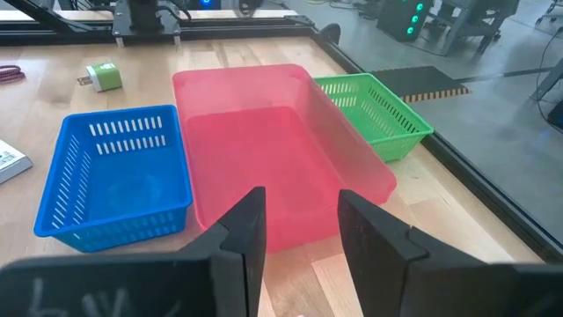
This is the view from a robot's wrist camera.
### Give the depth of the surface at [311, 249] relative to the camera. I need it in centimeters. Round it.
28 cm

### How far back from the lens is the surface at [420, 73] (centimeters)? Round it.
272 cm

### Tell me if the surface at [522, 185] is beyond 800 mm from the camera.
Yes

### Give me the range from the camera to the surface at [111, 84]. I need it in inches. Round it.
17 in

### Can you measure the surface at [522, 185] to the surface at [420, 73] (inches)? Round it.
55 in

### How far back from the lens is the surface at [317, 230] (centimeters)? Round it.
27 cm

